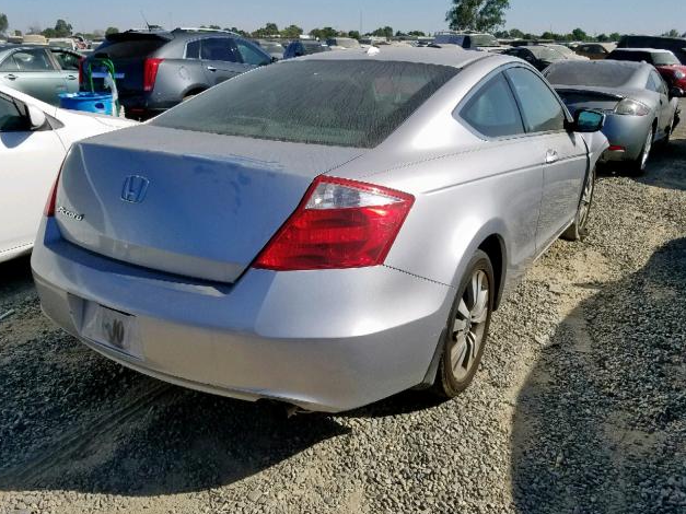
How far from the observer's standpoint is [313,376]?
1.97 m

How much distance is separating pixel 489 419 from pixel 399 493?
631mm

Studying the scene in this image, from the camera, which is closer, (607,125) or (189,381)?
(189,381)

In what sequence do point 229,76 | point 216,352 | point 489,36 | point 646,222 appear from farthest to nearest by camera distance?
point 489,36 > point 229,76 > point 646,222 > point 216,352

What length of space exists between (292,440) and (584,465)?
3.75ft

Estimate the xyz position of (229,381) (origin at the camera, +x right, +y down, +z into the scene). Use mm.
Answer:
(-373, 407, 2008)

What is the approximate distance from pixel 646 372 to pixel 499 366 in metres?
0.70

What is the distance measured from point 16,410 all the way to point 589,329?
295cm

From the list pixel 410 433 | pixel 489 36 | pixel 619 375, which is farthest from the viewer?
pixel 489 36

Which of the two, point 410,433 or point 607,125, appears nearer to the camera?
point 410,433

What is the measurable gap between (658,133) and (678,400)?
6409 millimetres

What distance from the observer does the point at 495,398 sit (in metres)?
2.80

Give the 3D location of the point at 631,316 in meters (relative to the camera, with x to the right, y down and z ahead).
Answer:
(1.70, 0.35, 3.63)

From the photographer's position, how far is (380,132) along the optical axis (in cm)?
236

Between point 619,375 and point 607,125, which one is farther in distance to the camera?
point 607,125

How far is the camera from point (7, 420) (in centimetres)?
254

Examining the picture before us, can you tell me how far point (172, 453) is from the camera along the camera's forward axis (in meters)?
2.38

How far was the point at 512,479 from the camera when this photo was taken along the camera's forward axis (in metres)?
2.29

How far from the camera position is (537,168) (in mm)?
3182

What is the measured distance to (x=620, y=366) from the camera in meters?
3.07

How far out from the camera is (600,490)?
2.23m

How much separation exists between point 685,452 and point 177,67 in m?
7.89

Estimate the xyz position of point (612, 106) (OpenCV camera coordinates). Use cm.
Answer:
(305, -171, 697)
